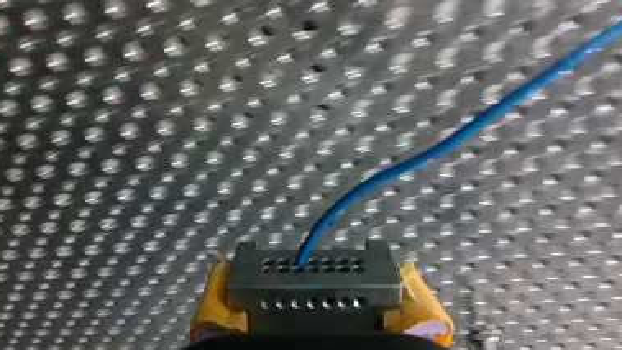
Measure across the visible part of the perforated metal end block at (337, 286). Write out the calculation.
Actual size ≈ 4.0 cm
Edges: (228, 288), (399, 286)
Size in the image = √((399 − 228)² + (288 − 286)²) = 171 px
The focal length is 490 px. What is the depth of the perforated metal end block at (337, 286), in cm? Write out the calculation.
Depth = focal length × actual size ÷ size in the image = 490 × 4.0 ÷ 171 = 11.5 cm
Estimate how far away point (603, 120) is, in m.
0.228
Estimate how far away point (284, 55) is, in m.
0.223
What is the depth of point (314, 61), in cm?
22.3
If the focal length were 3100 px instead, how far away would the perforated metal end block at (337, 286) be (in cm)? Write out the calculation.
Depth = focal length × actual size ÷ size in the image = 3100 × 4.0 ÷ 171 = 72.5 cm
